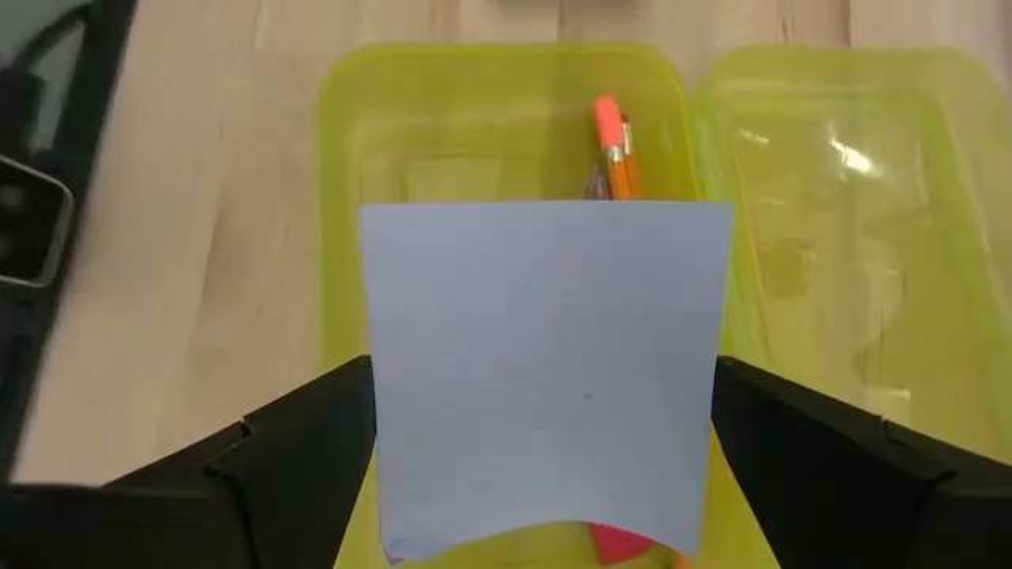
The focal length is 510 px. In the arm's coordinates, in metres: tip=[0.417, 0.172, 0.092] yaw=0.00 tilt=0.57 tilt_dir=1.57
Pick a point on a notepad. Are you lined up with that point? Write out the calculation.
Notepad: pixel (544, 372)
Where the gripper would land: (551, 375)
Error right in the picture ≈ -0.002 m
Error up in the picture ≈ 0.001 m
Picture right, in the arm's axes = (cos(yaw), sin(yaw)) = (cos(0.00), sin(0.00)) = (1.000, 0.000)
Picture up, in the arm's axes = (-sin(yaw), cos(yaw)) = (0.000, 1.000)
Move = error right · picture right + error up · picture up = -0.002 · (1.000, 0.000) + 0.001 · (0.000, 1.000) = (-0.002, 0.001) m
Target = tip + move = (0.417, 0.172) + (-0.002, 0.001) = (0.415, 0.173) m
Length of the move = √((-0.002)² + 0.001²) = 0.002 m
Lined up (within 0.02 m)? 0.002 < 0.02, so yes
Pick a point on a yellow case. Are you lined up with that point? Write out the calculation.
Yellow case: pixel (356, 143)
Where the gripper would land: (551, 375)
Error right in the picture ≈ -0.076 m
Error up in the picture ≈ 0.105 m
Picture right, in the arm's axes = (cos(yaw), sin(yaw)) = (cos(0.00), sin(0.00)) = (1.000, 0.000)
Picture up, in the arm's axes = (-sin(yaw), cos(yaw)) = (0.000, 1.000)
Move = error right · picture right + error up · picture up = -0.076 · (1.000, 0.000) + 0.105 · (0.000, 1.000) = (-0.076, 0.105) m
Target = tip + move = (0.417, 0.172) + (-0.076, 0.105) = (0.341, 0.277) m
Length of the move = √((-0.076)² + 0.105²) = 0.130 m
Lined up (within 0.02 m)? 0.130 ≥ 0.02, so no
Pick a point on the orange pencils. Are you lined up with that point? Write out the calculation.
Orange pencils: pixel (614, 150)
Where the gripper would land: (551, 375)
Error right in the picture ≈ 0.036 m
Error up in the picture ≈ 0.098 m
Picture right, in the arm's axes = (cos(yaw), sin(yaw)) = (cos(0.00), sin(0.00)) = (1.000, 0.000)
Picture up, in the arm's axes = (-sin(yaw), cos(yaw)) = (0.000, 1.000)
Move = error right · picture right + error up · picture up = 0.036 · (1.000, 0.000) + 0.098 · (0.000, 1.000) = (0.036, 0.098) m
Target = tip + move = (0.417, 0.172) + (0.036, 0.098) = (0.453, 0.270) m
Length of the move = √(0.036² + 0.098²) = 0.104 m
Lined up (within 0.02 m)? 0.104 ≥ 0.02, so no
